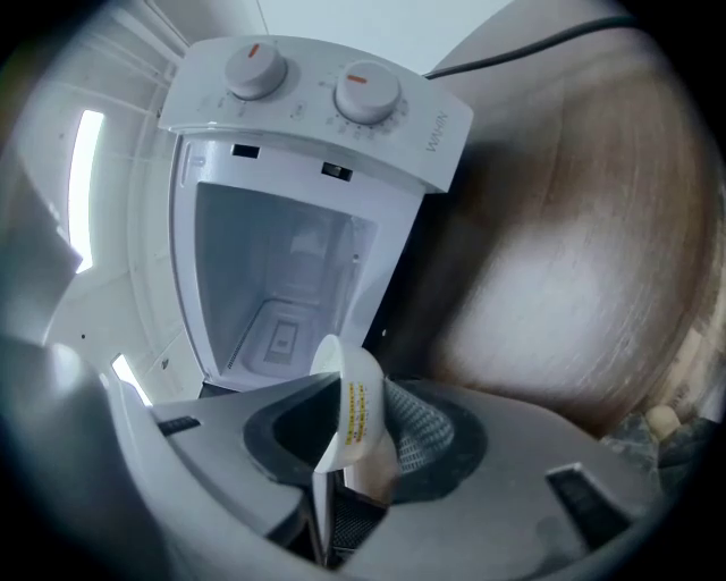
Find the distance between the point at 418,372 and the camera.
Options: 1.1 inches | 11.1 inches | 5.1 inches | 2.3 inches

5.1 inches

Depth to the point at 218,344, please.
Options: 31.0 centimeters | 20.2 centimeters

20.2 centimeters

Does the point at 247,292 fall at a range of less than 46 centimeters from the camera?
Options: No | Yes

Yes

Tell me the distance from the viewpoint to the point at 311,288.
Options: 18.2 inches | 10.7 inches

18.2 inches

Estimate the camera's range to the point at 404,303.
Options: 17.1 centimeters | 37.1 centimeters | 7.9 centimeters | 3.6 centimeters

17.1 centimeters

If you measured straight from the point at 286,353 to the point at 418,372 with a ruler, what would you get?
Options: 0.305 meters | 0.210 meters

0.305 meters

